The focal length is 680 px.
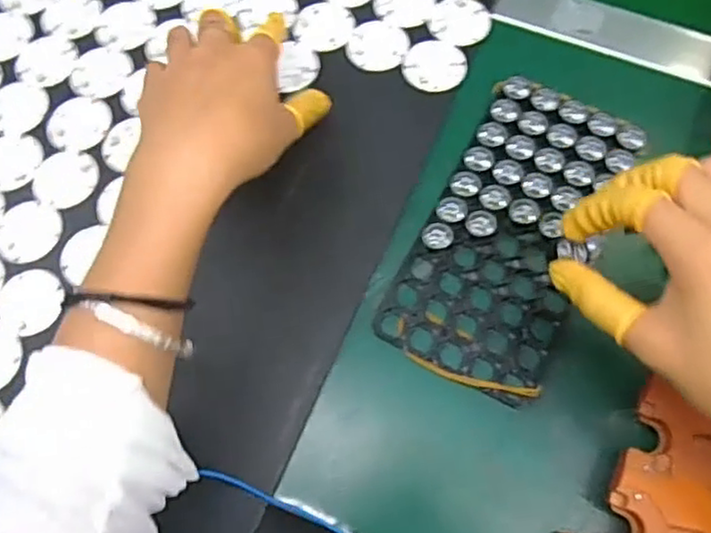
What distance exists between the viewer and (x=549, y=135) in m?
0.431

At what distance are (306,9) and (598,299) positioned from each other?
29.2cm

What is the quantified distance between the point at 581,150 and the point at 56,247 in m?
0.332

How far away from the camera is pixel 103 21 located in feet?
1.557

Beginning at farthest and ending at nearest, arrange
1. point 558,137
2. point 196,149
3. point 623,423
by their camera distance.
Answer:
1. point 558,137
2. point 623,423
3. point 196,149

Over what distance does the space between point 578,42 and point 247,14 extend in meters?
0.230

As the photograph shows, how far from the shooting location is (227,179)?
12.07 inches

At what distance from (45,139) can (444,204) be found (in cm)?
26.3

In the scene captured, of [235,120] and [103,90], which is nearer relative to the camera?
[235,120]

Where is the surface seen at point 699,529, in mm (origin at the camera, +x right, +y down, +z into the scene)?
(174, 133, 342)

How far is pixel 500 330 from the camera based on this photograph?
0.399 metres

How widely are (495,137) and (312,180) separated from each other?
12.1cm

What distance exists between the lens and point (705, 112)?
43.6 cm

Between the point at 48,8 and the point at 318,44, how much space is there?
0.638 ft

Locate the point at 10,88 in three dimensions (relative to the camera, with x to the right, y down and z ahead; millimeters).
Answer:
(-233, -120, 457)

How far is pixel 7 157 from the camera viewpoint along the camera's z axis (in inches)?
17.23

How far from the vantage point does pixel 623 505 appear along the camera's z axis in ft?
1.135

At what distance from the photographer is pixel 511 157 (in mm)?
426

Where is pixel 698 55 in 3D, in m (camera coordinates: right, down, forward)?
(0.235, -0.144, 0.462)

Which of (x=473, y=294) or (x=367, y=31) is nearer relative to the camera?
(x=473, y=294)

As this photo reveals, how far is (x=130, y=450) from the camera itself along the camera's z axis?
278 mm

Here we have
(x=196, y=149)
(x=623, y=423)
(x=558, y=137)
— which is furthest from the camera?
(x=558, y=137)
